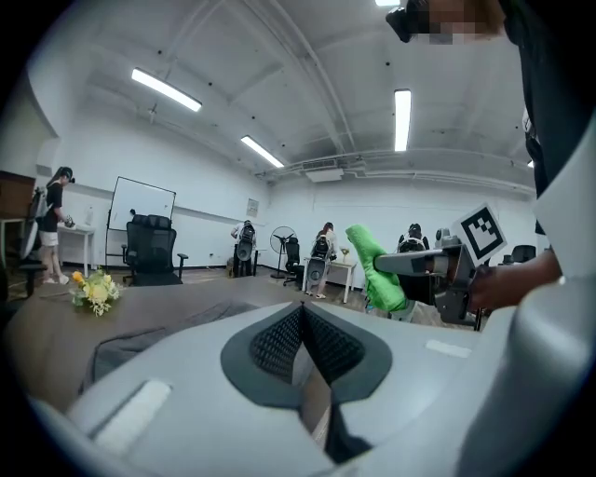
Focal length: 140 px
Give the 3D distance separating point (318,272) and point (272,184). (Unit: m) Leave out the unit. 3.77
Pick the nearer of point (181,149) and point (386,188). point (181,149)
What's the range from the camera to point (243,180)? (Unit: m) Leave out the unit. 3.82
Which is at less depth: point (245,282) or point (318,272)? point (245,282)
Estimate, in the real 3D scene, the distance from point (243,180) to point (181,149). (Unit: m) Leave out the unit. 1.86
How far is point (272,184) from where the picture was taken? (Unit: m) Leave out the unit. 4.88
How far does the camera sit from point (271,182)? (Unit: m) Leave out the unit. 4.85
